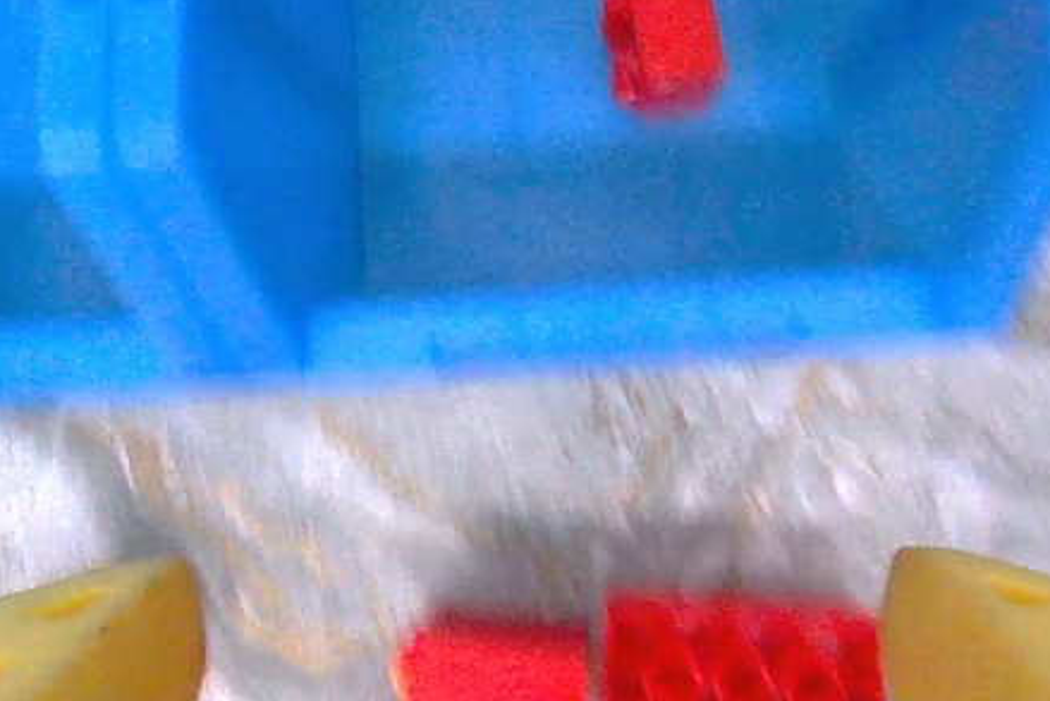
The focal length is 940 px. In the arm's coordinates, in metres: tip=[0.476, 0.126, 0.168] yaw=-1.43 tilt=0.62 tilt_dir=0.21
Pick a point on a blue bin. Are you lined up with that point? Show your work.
Blue bin: at (675, 319)
Going straight down, the gripper lands at: (574, 487)
Error right in the image ≈ 0.022 m
Error up in the image ≈ 0.036 m
Image right, in the arm's axes = (cos(yaw), sin(yaw)) = (cos(-1.43), sin(-1.43)) = (0.140, -0.990)
Image up, in the arm's axes = (-sin(yaw), cos(yaw)) = (0.990, 0.140)
Move = error right × image right + error up × image up = 0.022 × (0.140, -0.990) + 0.036 × (0.990, 0.140) = (0.039, -0.017) m
Target = tip + move = (0.476, 0.126) + (0.039, -0.017) = (0.515, 0.109) m
Length of the move = √(0.039² + (-0.017)²) = 0.043 m
Lined up (within 0.02 m)? 0.043 ≥ 0.02, so no
